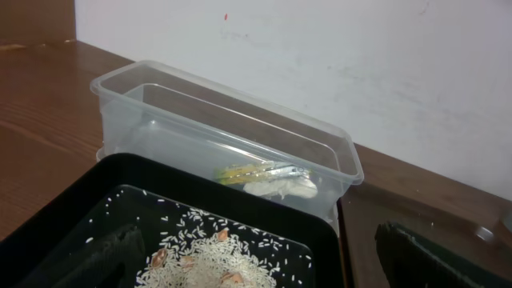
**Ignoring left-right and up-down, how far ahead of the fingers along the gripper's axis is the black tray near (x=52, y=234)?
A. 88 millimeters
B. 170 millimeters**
A

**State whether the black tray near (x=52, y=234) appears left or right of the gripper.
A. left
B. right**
A

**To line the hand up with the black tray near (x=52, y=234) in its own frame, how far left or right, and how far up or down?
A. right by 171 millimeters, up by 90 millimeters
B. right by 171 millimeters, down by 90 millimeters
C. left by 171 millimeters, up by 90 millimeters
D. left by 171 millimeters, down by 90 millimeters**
D

